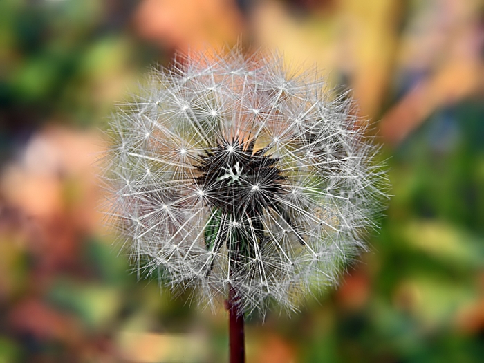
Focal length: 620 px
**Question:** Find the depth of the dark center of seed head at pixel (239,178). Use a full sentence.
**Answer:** From where the picture was taken, the dark center of seed head at pixel (239,178) is about 92 millimetres away.

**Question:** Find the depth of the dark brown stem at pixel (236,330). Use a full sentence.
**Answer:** From where the picture was taken, the dark brown stem at pixel (236,330) is about 103 millimetres away.

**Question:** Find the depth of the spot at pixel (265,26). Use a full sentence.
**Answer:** From where the picture was taken, the spot at pixel (265,26) is about 122 millimetres away.

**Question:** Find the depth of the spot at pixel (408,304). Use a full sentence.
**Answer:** From where the picture was taken, the spot at pixel (408,304) is about 124 millimetres away.

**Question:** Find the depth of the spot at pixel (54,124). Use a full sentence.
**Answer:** From where the picture was taken, the spot at pixel (54,124) is about 131 millimetres away.

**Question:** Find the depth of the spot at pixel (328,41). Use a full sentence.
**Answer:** From where the picture was taken, the spot at pixel (328,41) is about 121 millimetres away.

